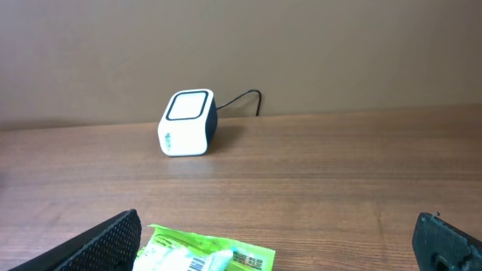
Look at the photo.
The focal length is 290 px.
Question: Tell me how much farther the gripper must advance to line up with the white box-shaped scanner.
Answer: 0.385 meters.

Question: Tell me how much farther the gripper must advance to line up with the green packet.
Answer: 0.113 meters.

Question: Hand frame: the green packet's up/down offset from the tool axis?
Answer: 0.163 meters down.

